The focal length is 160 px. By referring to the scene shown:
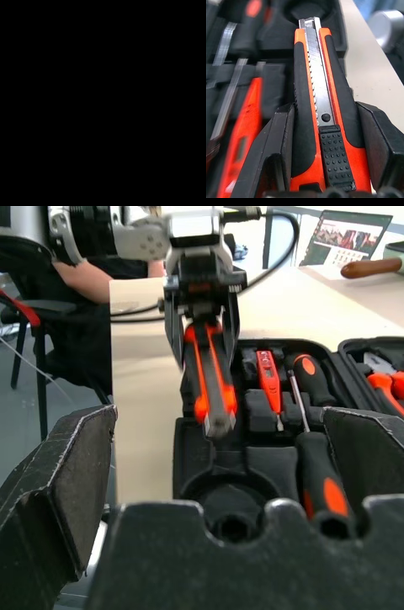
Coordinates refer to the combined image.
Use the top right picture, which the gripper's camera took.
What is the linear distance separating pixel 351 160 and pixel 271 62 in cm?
11.2

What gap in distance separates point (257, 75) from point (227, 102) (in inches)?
1.23

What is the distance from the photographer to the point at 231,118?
0.418ft

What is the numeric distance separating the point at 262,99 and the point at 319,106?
0.149ft

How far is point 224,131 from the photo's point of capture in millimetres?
124

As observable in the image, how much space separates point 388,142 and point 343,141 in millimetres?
27

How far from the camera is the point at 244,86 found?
135mm

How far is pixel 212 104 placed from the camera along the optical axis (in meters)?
0.131

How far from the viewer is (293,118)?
0.093 m

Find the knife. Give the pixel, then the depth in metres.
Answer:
(322, 115), 0.098 metres

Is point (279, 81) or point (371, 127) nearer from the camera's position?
point (371, 127)

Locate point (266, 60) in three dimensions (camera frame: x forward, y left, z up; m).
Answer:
(0.157, 0.037, 0.036)

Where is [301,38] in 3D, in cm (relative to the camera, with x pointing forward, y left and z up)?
(13.3, 0.2, 4.9)

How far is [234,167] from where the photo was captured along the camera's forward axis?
9.8cm

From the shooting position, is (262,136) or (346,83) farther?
(346,83)

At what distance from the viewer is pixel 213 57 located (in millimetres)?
157

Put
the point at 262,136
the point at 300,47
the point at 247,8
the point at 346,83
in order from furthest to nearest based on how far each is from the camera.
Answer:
the point at 247,8, the point at 300,47, the point at 346,83, the point at 262,136

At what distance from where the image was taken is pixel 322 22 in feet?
0.506
